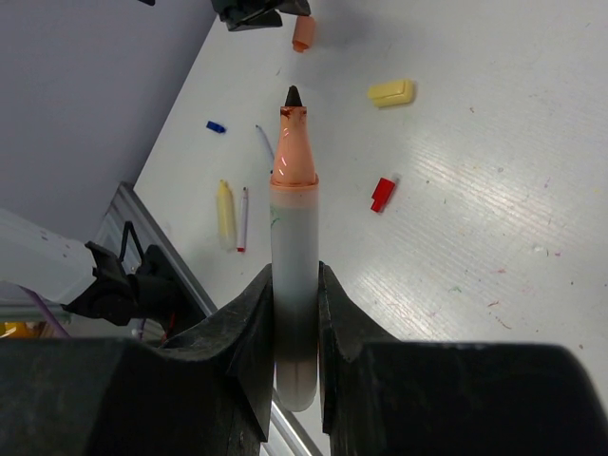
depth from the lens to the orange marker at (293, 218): 4.1 in.
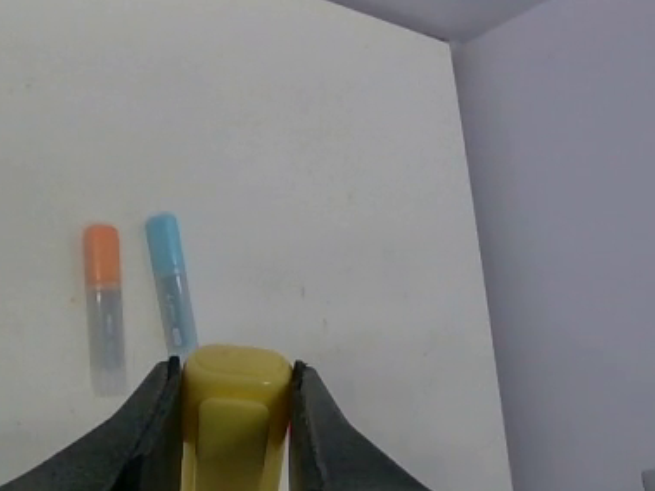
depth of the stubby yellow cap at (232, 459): 5.5 in.
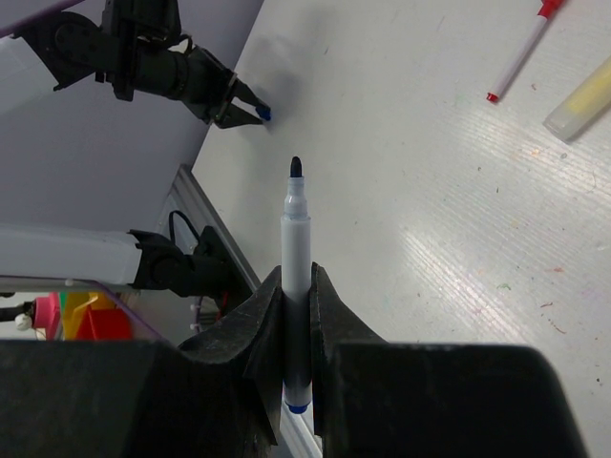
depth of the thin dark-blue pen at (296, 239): 4.3 in.
